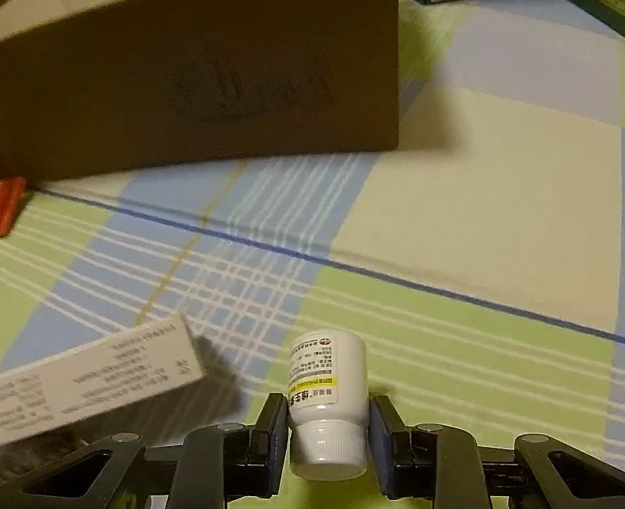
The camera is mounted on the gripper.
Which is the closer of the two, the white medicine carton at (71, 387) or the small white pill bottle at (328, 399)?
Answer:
The nearer one is the small white pill bottle.
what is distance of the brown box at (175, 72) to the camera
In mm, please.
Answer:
Maybe 243 millimeters.
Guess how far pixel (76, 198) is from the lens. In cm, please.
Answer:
The camera is 30.0 centimeters from pixel (76, 198).
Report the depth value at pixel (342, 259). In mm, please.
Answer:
About 237 millimeters from the camera.
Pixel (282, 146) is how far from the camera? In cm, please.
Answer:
It's roughly 28.4 centimeters from the lens.
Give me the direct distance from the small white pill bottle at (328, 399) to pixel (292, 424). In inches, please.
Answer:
It comes to 0.5 inches.
